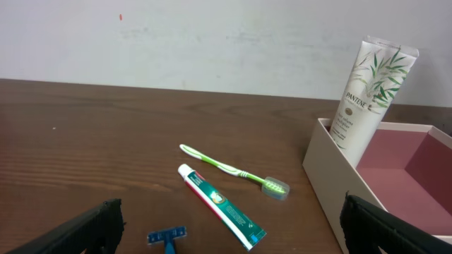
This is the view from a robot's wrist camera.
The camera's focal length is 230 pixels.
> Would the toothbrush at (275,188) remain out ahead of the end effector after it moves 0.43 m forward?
No.
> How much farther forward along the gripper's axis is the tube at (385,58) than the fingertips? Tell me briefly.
About 0.181 m.
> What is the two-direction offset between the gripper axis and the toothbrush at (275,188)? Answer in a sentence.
To center the toothbrush at (275,188) on the tool axis, the gripper moves 0.068 m to the right and 0.143 m down.
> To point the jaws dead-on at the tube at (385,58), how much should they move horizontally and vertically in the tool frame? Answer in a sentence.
Correction is 0.170 m to the right and 0.031 m up.
